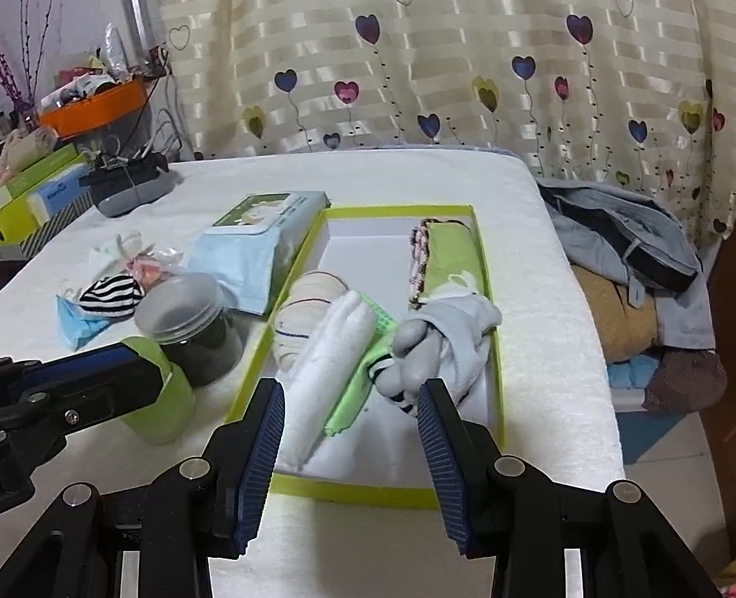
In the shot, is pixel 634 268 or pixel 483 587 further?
pixel 634 268

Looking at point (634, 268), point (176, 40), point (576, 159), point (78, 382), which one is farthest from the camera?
point (576, 159)

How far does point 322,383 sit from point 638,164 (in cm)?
84.1

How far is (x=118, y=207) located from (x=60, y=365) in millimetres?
548

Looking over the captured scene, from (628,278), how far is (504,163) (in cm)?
27.4

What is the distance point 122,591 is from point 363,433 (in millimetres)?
181

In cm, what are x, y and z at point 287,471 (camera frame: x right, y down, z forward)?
(-4.4, 9.6, 20.7)

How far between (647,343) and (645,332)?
0.084ft

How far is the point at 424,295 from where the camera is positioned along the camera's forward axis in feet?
0.919

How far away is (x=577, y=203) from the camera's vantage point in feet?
2.103

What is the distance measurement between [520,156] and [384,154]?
0.332 metres

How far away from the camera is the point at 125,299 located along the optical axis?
347 mm

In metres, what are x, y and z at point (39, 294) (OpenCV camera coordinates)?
(-0.446, -0.003, 0.418)

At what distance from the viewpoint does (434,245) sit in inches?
12.69

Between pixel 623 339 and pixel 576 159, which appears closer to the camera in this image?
pixel 623 339

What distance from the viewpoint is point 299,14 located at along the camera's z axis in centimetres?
63.5

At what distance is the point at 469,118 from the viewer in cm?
73.7

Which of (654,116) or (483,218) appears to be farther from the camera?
(654,116)

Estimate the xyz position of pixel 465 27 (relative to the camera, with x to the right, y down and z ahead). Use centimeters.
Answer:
(19.1, -50.7, 62.2)

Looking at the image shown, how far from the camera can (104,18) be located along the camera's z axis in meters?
0.696

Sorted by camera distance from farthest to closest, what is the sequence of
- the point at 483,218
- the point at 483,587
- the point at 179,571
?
the point at 483,218 > the point at 483,587 > the point at 179,571

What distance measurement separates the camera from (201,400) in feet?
0.889

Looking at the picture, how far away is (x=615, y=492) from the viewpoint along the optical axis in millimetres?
66
